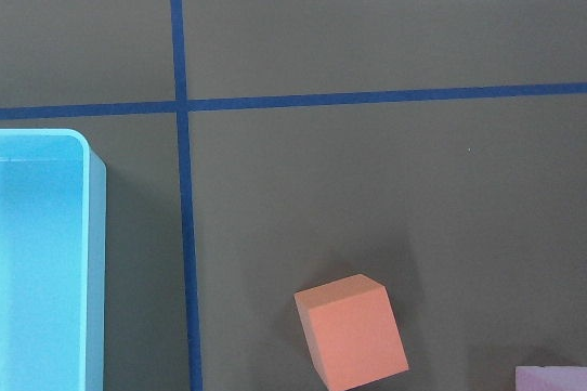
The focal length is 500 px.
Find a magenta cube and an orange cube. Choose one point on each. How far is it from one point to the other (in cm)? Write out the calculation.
Magenta cube: at (559, 386), depth ~ 38.0 cm
Orange cube: at (347, 317), depth ~ 36.3 cm
Offset across the image ~ 17.6 cm
Depth offset = 38.0 - 36.3 = 1.7 cm
Total distance = sqrt(offset across the image**2 + depth offset**2) = sqrt(17.6**2 + 1.7**2) = 17.7 cm
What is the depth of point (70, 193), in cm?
41.9
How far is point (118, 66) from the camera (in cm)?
43.4
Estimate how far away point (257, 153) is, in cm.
43.3
